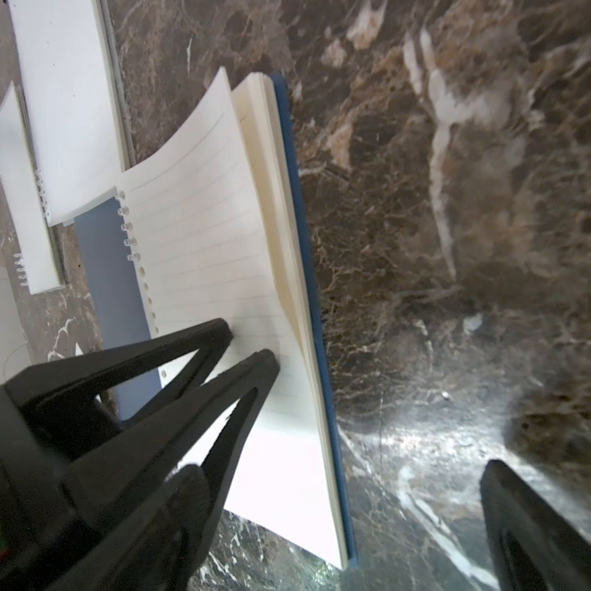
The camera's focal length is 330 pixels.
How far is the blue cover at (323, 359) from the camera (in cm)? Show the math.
Actual size ≈ 20.7 cm
Opposite edges: (277, 72), (356, 564)
Size in the image = √((356 - 277)² + (564 - 72)²) = 498 px
Depth = focal length · actual size / size in the image = 330 · 20.7 / 498 = 13.7 cm
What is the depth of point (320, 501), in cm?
16.1
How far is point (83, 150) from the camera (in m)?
0.265
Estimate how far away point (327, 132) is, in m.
0.125
